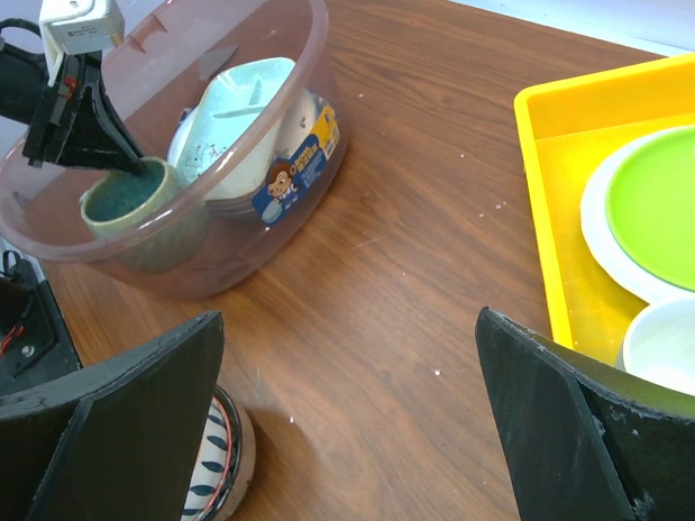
- Is the spot at pixel (362, 417) further back in the scene than the spot at pixel (240, 239)? True or false?
- False.
- Next, the distance between the spot at pixel (240, 239) and the spot at pixel (154, 446). I need it in cm. Use a full sentence.
- The vector from the spot at pixel (240, 239) to the spot at pixel (154, 446) has a length of 36.8 cm.
- Which is further off, the spot at pixel (314, 362) or the spot at pixel (538, 75)? Use a full sentence.
- Between the spot at pixel (314, 362) and the spot at pixel (538, 75), the object deeper in the scene is the spot at pixel (538, 75).
- From the spot at pixel (314, 362), how far is the spot at pixel (572, 144) in cm? Use a full sentence.
- The spot at pixel (572, 144) lies at a distance from the spot at pixel (314, 362) of about 33.9 cm.
